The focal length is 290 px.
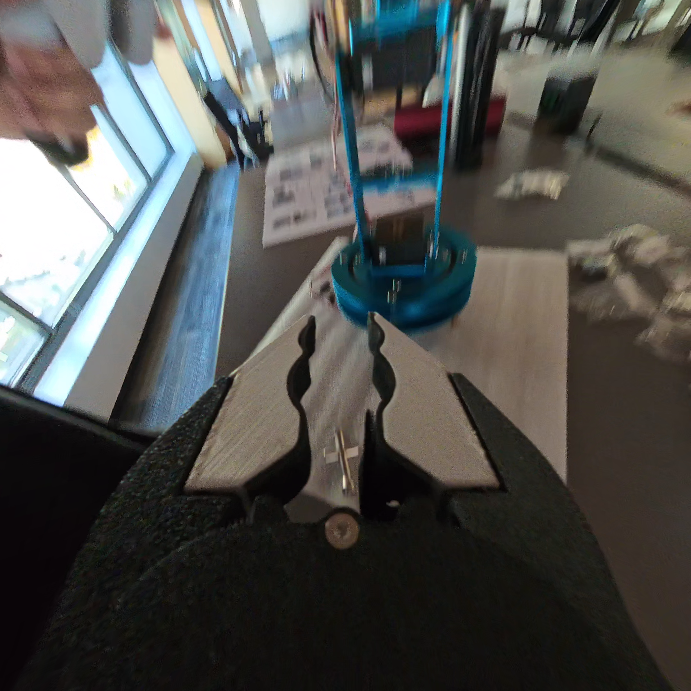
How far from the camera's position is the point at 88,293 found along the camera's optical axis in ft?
6.694

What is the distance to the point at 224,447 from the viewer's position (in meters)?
0.071

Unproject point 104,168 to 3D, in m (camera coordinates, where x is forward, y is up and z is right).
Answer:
(2.668, 1.628, -2.218)

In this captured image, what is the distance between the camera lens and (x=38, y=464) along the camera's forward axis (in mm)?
209

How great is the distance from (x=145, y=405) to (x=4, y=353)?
0.713 meters

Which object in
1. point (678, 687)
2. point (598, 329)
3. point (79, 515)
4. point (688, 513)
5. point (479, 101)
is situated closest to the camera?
point (678, 687)

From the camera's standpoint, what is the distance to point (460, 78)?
405mm

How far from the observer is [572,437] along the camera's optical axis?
20.6 cm

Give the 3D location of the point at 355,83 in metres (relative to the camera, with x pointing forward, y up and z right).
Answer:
(0.150, 0.135, 0.005)

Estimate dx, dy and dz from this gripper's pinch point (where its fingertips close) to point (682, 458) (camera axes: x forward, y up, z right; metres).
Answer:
(0.033, -0.087, 0.217)

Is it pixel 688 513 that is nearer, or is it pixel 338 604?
pixel 338 604

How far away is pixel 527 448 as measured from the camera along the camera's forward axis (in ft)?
0.230

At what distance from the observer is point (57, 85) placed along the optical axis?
7.91 inches

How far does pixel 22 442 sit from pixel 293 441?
0.863 ft

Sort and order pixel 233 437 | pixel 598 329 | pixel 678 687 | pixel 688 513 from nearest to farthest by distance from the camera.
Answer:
pixel 233 437 < pixel 678 687 < pixel 688 513 < pixel 598 329

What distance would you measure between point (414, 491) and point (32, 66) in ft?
1.095

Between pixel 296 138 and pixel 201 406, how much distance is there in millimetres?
2397

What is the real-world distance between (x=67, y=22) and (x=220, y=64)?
6.825m

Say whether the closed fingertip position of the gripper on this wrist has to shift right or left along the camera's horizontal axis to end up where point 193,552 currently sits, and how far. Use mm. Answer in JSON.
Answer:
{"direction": "left", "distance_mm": 25}

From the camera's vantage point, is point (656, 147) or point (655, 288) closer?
point (655, 288)

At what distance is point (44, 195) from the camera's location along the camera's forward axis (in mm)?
1974

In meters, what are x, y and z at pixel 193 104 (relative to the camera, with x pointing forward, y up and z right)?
(3.755, 3.125, -1.969)

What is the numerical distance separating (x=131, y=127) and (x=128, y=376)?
10.266 ft

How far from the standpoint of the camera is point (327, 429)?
243mm

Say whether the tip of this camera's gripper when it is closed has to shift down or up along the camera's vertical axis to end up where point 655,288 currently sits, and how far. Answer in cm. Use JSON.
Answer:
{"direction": "up", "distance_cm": 3.8}

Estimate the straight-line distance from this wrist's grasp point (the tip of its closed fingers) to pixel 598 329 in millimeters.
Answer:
245

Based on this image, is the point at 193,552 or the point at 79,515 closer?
the point at 193,552
